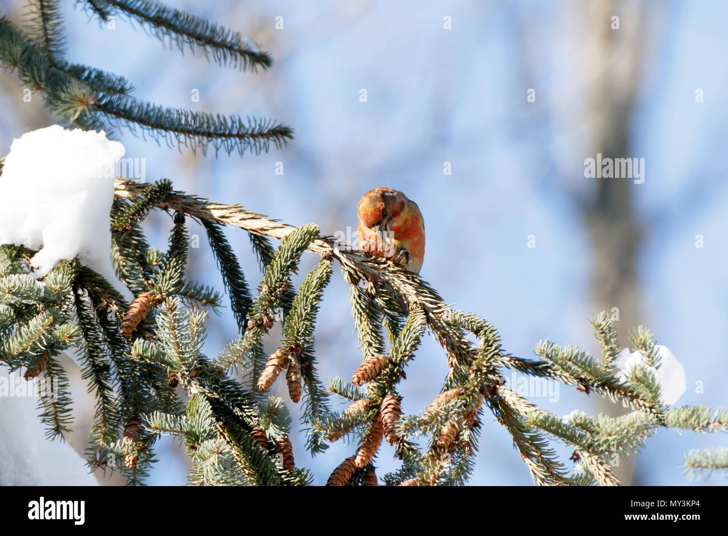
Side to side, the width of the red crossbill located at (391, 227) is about 7 cm.
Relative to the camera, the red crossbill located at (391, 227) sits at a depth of 86 cm.
